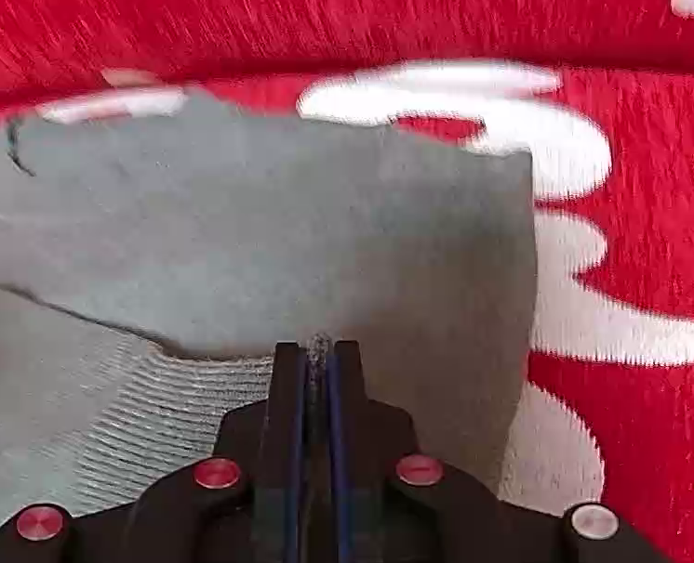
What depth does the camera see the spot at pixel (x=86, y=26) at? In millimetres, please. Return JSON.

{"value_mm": 253}

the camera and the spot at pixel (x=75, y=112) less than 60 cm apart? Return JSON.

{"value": true}

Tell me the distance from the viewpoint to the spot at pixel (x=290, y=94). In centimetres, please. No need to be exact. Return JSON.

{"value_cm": 27}

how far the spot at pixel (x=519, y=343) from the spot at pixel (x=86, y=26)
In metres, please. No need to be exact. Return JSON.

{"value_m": 0.26}

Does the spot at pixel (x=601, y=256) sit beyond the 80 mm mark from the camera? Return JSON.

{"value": true}

